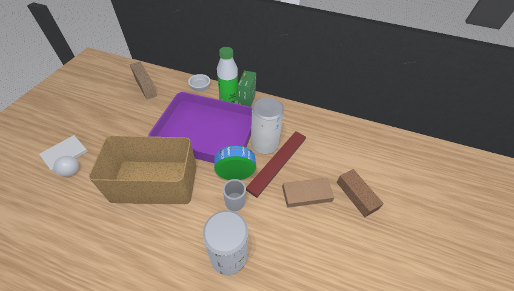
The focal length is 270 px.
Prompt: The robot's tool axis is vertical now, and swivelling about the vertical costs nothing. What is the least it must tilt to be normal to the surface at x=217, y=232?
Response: 0 deg

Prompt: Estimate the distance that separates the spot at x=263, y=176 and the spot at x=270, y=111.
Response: 139 millimeters

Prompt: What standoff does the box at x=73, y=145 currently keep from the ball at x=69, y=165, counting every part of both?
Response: 7 millimeters

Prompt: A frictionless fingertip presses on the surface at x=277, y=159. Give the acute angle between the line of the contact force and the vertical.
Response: 0 deg

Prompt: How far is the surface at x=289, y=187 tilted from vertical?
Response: 90 deg

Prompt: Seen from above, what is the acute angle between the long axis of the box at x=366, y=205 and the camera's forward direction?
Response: 31 deg

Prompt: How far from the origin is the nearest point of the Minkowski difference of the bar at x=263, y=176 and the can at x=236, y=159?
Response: 9 millimeters

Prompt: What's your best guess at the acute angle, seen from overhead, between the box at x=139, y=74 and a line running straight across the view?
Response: 58 deg

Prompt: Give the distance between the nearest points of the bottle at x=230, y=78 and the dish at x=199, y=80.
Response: 51 millimeters

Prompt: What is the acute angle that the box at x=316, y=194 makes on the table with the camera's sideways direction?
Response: 9 deg

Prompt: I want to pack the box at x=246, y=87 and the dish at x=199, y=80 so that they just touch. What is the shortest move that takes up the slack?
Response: 98 millimeters

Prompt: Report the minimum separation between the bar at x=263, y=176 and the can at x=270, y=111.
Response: 8 millimeters

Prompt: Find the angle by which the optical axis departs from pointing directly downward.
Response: 38 deg

